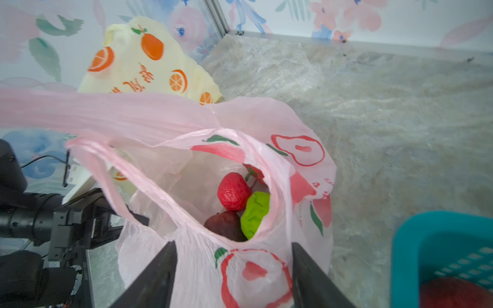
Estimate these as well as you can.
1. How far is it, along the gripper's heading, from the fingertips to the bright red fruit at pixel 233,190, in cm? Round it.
15cm forward.
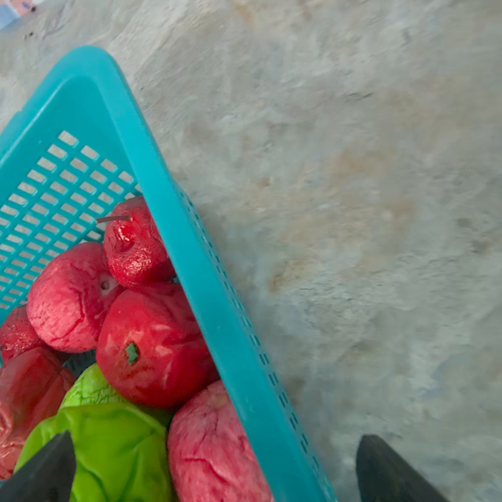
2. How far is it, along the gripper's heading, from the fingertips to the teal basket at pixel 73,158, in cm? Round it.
14cm forward.
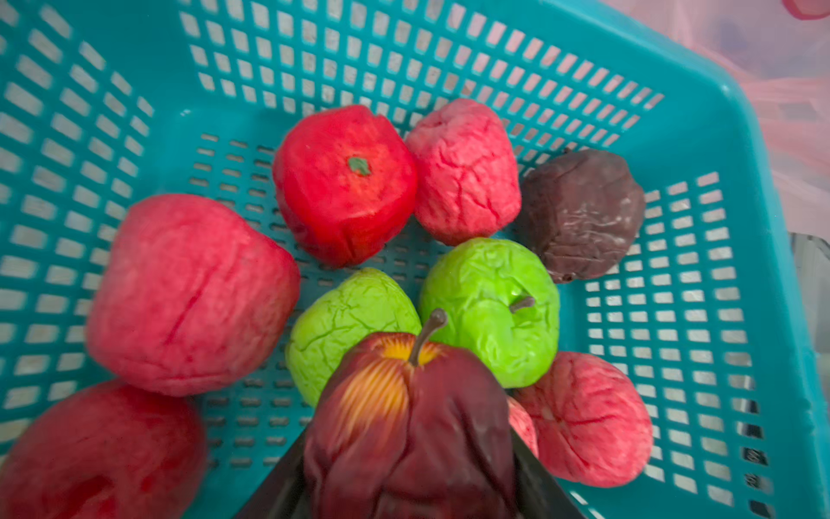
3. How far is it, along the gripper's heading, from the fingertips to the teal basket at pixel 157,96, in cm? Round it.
11cm forward.
